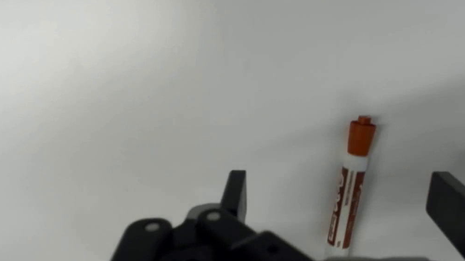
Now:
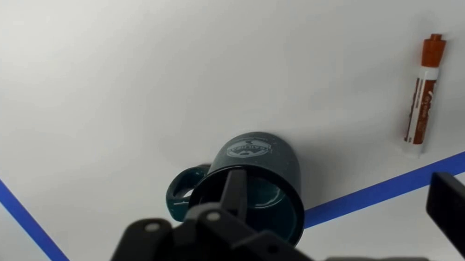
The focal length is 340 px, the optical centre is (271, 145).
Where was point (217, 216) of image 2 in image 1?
on the gripper
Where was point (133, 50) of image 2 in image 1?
[55, 110]
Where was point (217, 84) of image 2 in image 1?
[161, 162]
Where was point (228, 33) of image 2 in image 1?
[180, 102]
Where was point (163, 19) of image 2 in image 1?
[98, 76]
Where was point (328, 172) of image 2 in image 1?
out of view
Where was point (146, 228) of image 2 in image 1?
on the gripper
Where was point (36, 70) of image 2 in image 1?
out of view
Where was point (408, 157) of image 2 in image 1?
out of view
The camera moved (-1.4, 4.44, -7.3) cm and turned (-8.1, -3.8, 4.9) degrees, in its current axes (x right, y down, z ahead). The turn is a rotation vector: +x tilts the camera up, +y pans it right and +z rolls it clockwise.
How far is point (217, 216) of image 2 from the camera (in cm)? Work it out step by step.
Match in image 1: it moves with the camera, so can't triangulate
Estimated depth ≈ 11.5 cm
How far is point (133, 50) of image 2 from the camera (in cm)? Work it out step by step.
Match in image 1: (55, 110)
Lens distortion: small
Corrected for the turn = (55, 110) rotated by (8.1, 3.8, -4.9) degrees = (77, 80)
Shift in x = 77 - 133 = -56 px
Pixels from centre = 77 - 271 = -194 px
Depth = (focal length × move right - pixels from centre × move ahead) / shift = (340 × (-1.4) - (-194) × (-7.3)) / (-56) = (-476 - 1416.2) / (-56) = -1892.2 / (-56) = 33.8 cm
